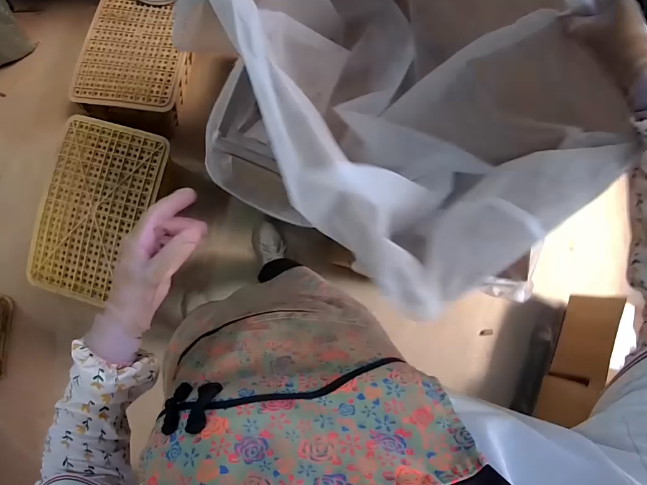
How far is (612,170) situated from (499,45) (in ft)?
0.65

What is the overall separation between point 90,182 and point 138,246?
86.1 centimetres

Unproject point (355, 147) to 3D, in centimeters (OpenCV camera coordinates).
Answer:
(4.6, -13.5, 53.6)

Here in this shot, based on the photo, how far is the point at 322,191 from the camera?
0.28 metres

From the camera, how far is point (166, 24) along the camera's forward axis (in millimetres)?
1043

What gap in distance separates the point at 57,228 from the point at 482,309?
185.4cm

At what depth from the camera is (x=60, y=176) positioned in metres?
0.94

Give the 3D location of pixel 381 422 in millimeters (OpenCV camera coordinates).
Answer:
(41, 129, 251)

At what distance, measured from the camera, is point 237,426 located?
246mm

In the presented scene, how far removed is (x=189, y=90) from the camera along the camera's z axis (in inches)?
49.49

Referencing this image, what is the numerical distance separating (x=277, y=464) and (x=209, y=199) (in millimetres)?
1324

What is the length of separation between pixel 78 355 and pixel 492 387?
215.1 cm

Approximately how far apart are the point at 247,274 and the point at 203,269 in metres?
0.17

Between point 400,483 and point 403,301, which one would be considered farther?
point 403,301

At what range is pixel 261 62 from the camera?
10.21 inches

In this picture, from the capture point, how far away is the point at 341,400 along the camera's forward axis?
0.28 meters

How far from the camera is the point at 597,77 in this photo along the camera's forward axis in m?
0.27

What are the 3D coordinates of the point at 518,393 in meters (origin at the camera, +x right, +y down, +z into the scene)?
(1.174, 0.931, 1.985)

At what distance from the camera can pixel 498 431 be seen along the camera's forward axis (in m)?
0.23
